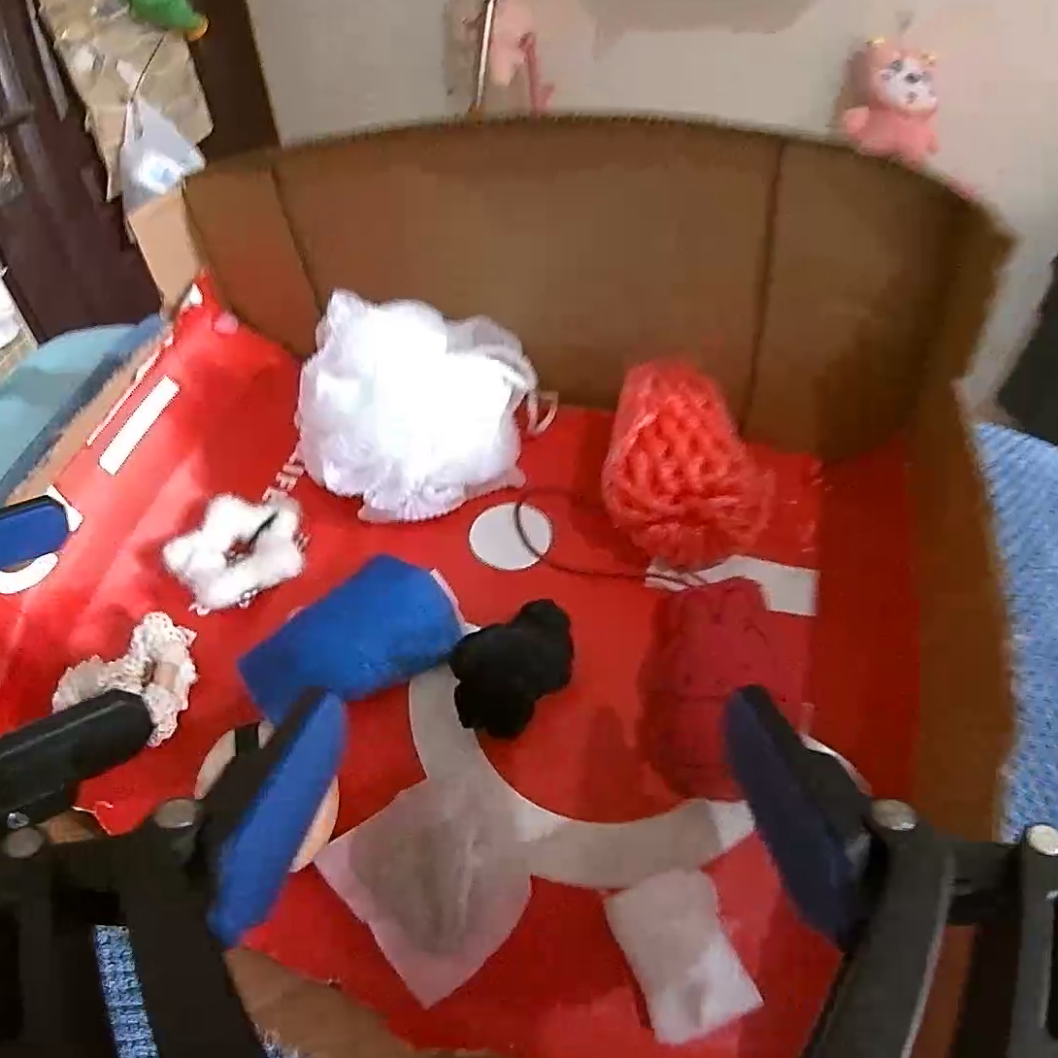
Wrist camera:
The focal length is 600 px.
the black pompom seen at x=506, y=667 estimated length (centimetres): 3.9
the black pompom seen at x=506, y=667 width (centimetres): 2.7
